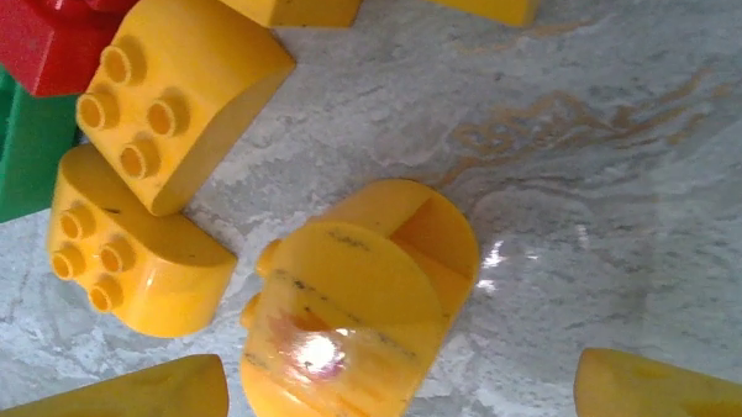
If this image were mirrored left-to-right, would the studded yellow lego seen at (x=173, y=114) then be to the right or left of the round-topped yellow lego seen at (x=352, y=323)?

right

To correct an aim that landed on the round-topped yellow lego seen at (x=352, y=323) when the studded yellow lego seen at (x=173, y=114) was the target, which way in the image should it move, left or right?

left

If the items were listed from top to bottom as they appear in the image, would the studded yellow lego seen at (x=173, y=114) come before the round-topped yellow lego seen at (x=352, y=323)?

yes

